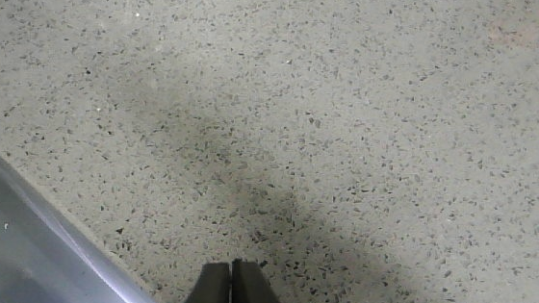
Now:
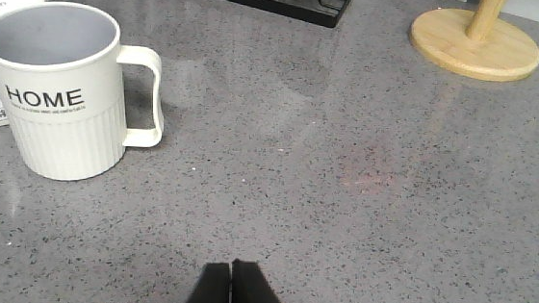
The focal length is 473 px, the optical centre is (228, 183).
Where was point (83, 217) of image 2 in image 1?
[216, 0]
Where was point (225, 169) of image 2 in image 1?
out of view
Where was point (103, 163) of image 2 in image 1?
out of view
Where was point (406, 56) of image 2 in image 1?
out of view
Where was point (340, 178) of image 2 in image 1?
[529, 3]
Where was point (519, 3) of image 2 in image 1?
out of view
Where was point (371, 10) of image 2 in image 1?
out of view
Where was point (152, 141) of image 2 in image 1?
out of view
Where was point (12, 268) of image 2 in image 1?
[141, 41]
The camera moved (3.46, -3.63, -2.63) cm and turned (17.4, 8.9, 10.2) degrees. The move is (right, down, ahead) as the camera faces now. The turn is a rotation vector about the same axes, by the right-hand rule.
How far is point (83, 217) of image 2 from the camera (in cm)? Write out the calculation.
In image 1: (216, 0)
Lens distortion: small
With the camera's turn undone = (216, 0) rotated by (-17.4, -8.9, -10.2) degrees = (126, 161)
Disparity in y = 161 − 217 = -56 px
Pixels from centre = 161 − 183 = -22 px
Depth = (focal length × move down − pixels from centre × move ahead) / disparity = (473 × (-3.63) − (-22) × (-2.63)) / (-56) = (-1716.99 − 57.86) / (-56) = -1774.85 / (-56) = 31.7 cm
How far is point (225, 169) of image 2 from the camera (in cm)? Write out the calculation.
In image 1: out of view, so can't triangulate
Estimated depth ≈ 36.1 cm
